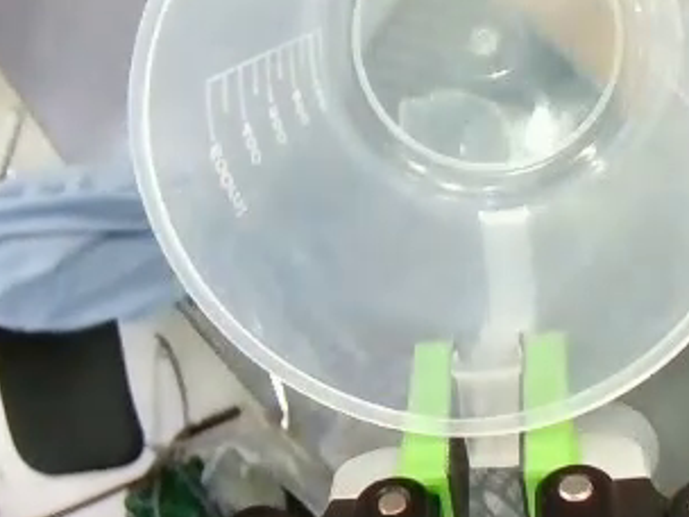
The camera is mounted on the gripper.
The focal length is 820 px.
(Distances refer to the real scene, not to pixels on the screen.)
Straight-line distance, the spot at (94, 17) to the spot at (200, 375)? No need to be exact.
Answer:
3 feet
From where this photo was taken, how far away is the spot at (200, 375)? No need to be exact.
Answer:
7 feet
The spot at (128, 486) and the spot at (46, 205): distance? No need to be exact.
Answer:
3 feet
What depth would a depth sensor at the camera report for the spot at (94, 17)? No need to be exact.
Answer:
7 feet
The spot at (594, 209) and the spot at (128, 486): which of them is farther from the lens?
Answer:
the spot at (128, 486)
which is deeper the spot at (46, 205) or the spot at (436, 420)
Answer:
the spot at (46, 205)
